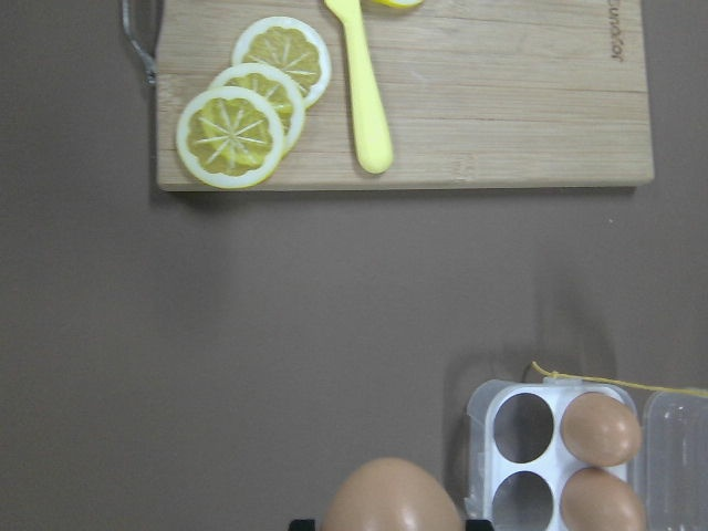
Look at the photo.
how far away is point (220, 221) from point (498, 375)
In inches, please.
That's roughly 8.1 in.
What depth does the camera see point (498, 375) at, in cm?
34.5 cm, roughly.
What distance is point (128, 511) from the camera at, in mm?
Around 290 mm.
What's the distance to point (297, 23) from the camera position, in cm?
It's 31.1 cm away.
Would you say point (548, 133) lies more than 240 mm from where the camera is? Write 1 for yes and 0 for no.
1
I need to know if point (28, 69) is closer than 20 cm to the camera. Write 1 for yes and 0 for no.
0
